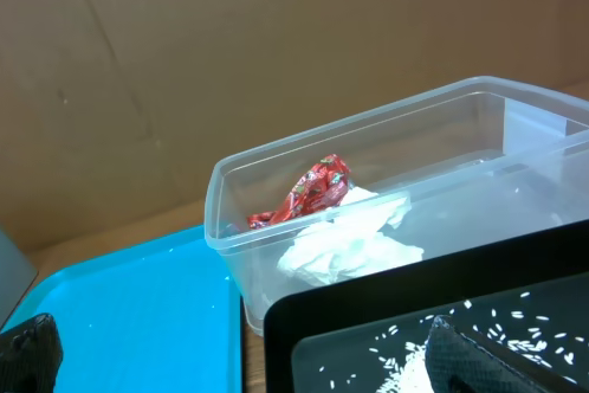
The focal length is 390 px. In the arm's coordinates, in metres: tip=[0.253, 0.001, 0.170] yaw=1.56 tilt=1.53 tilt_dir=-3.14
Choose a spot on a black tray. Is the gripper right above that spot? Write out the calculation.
Black tray: at (545, 274)
Where the gripper would land: below the image
Error right in the image ≈ 0.178 m
Error up in the image ≈ 0.159 m
Image right, in the arm's axes = (cos(yaw), sin(yaw)) = (cos(1.56), sin(1.56)) = (0.011, 1.000)
Image up, in the arm's axes = (-sin(yaw), cos(yaw)) = (-1.000, 0.011)
Move = error right · image right + error up · image up = 0.178 · (0.011, 1.000) + 0.159 · (-1.000, 0.011) = (-0.157, 0.180) m
New position = tip + move = (0.253, 0.001) + (-0.157, 0.180) = (0.096, 0.181) m
Distance to move = √((-0.157)² + 0.180²) = 0.239 m
Lined up (within 0.02 m)? 0.239 ≥ 0.02, so no
